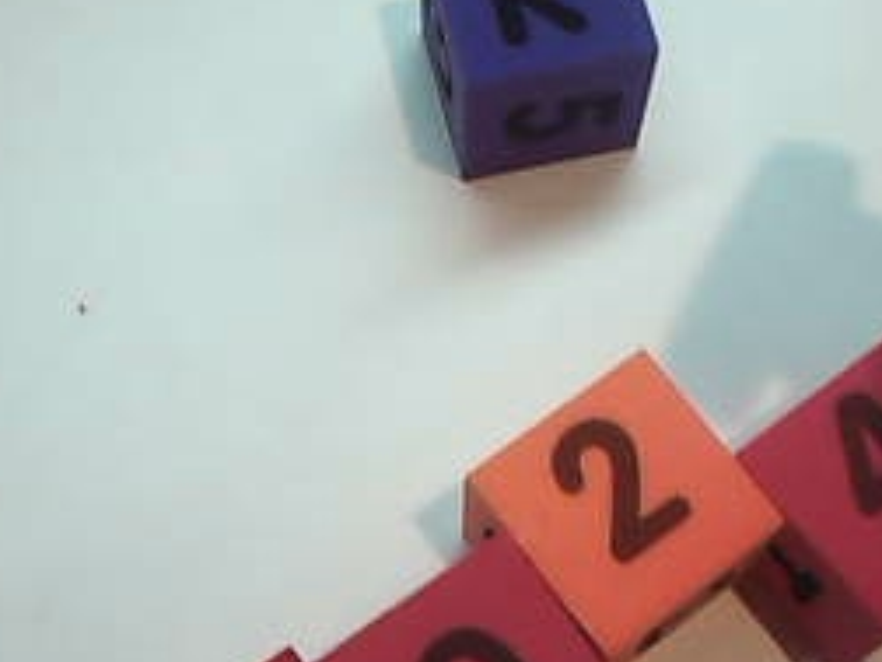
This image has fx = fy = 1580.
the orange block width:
5.0cm
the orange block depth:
34.7cm
